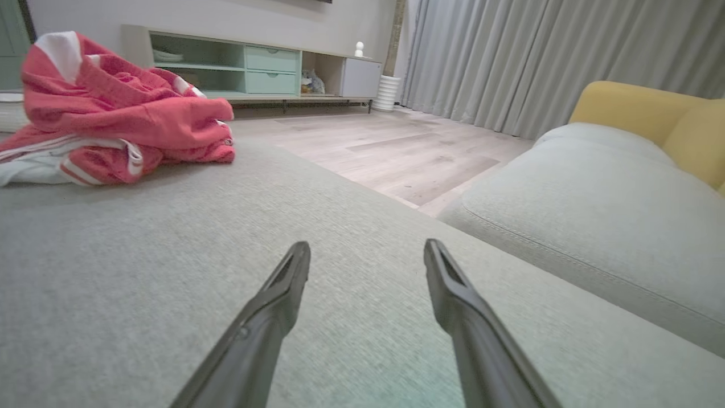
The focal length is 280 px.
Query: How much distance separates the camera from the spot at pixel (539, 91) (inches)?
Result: 116.6
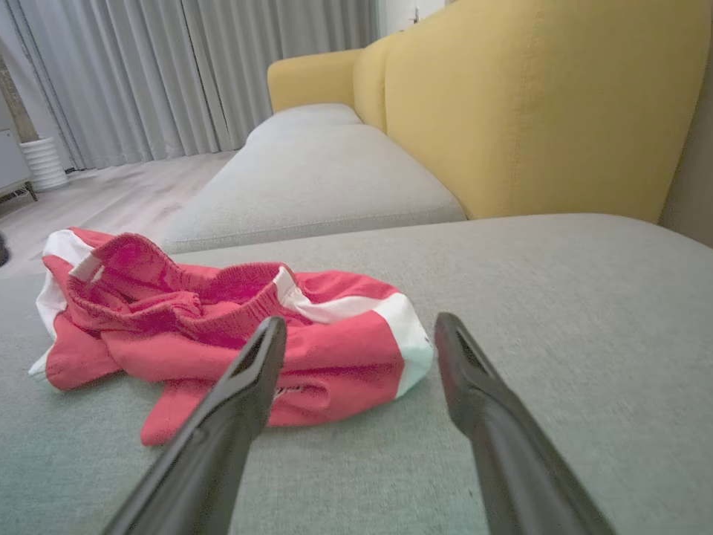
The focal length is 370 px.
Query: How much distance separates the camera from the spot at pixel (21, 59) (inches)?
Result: 117.1
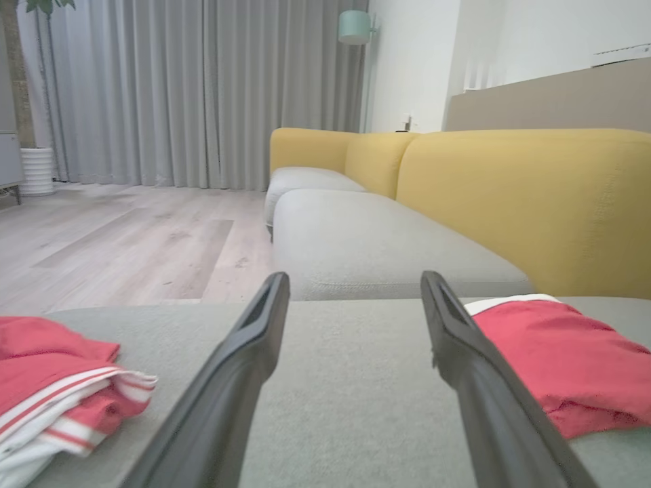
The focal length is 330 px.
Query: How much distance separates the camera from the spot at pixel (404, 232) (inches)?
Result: 33.9
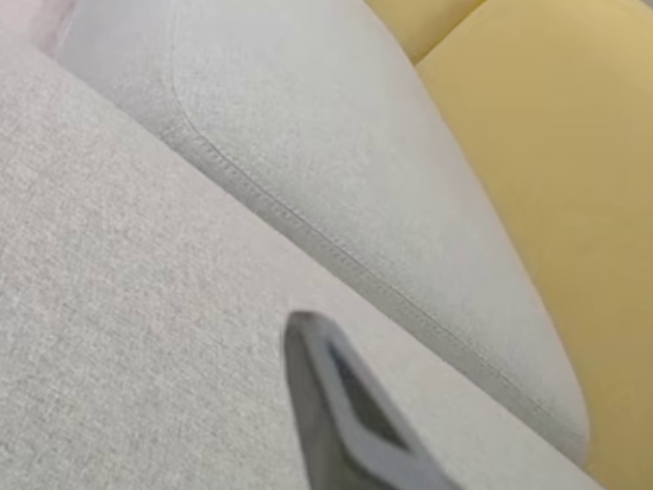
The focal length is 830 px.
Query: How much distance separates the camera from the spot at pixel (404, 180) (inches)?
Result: 31.9
